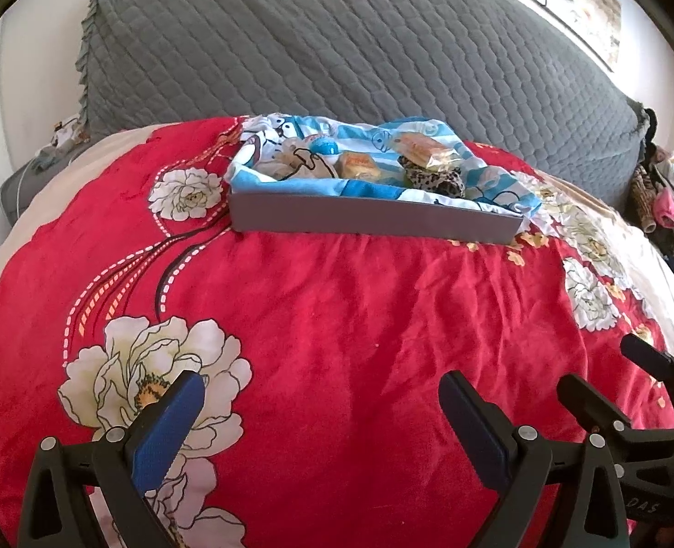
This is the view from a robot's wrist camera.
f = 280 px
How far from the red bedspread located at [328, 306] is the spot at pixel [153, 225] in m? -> around 0.182 m
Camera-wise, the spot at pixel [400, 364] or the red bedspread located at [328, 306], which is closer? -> the spot at pixel [400, 364]
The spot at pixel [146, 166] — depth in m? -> around 0.286 m
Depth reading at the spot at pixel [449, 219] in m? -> around 0.253 m
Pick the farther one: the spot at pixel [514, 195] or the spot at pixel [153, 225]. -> the spot at pixel [514, 195]
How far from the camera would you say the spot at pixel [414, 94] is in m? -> around 0.563 m
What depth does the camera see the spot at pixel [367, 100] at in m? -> around 0.562 m
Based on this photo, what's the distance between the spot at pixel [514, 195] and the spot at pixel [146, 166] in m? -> around 0.446 m
